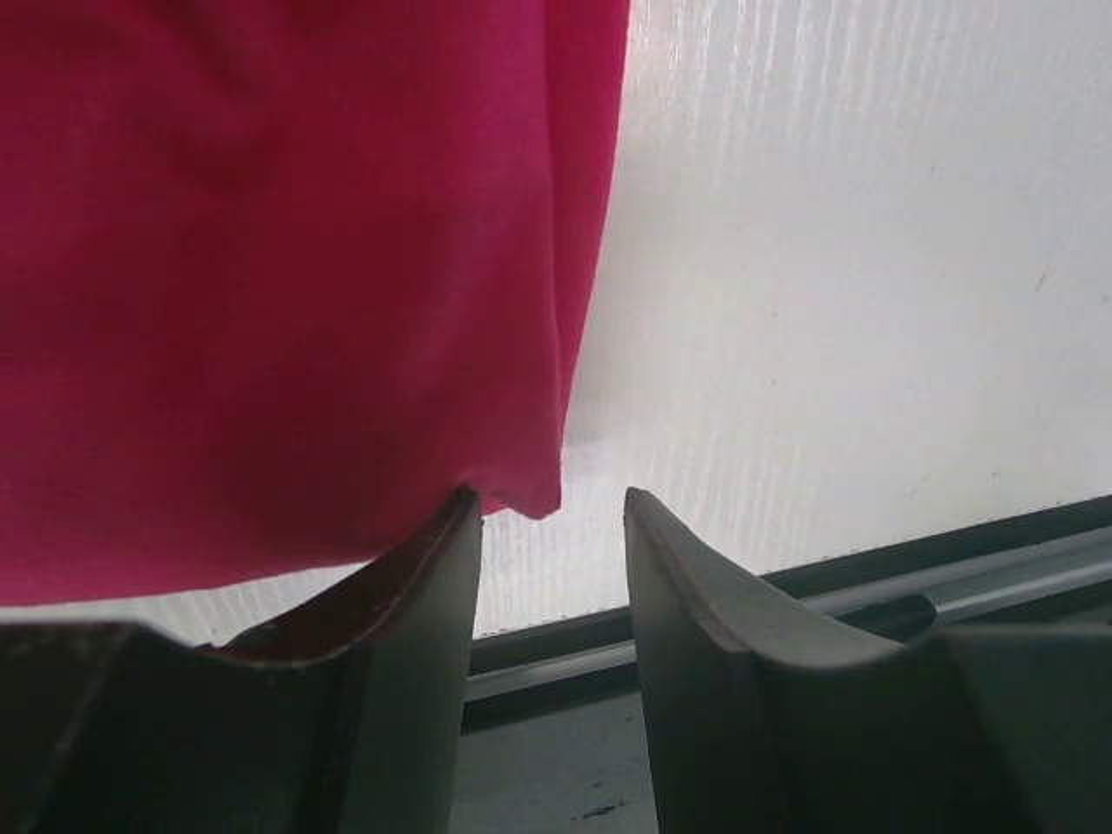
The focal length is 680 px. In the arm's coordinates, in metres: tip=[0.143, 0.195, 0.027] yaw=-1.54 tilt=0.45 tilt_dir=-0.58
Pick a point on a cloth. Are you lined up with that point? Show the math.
Cloth: at (303, 225)
Where the gripper would land: (547, 496)
Offset right in the picture ≈ -0.041 m
Offset up in the picture ≈ 0.063 m
Picture right, in the arm's axes = (cos(yaw), sin(yaw)) = (cos(-1.54), sin(-1.54)) = (0.031, -1.000)
Picture up, in the arm's axes = (-sin(yaw), cos(yaw)) = (1.000, 0.031)
Move = offset right · picture right + offset up · picture up = -0.041 · (0.031, -1.000) + 0.063 · (1.000, 0.031) = (0.062, 0.043) m
Goal = tip + move = (0.143, 0.195) + (0.062, 0.043) = (0.205, 0.238) m
Distance to move = √(0.062² + 0.043²) = 0.075 m
Lined up (within 0.02 m)? 0.075 ≥ 0.02, so no
